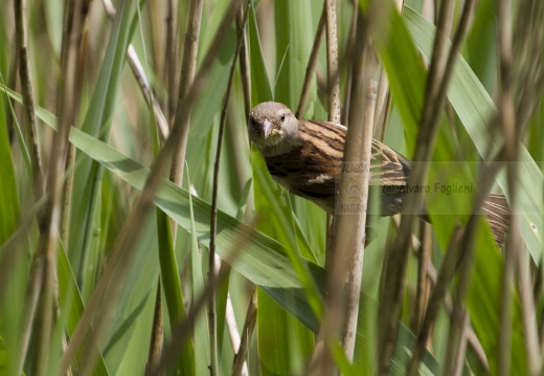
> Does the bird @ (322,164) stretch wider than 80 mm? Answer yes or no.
no
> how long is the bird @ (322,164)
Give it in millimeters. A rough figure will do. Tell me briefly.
Roughly 135 mm.
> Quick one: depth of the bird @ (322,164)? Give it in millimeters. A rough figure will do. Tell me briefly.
Looks like 568 mm.
